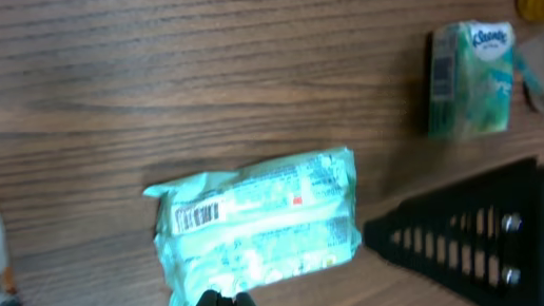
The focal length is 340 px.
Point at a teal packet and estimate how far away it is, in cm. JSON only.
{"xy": [254, 228], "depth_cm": 19.7}
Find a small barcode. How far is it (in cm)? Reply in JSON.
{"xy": [196, 216], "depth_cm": 18.4}
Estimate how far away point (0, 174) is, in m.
0.16
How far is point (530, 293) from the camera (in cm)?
13.1
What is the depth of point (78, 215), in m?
0.18
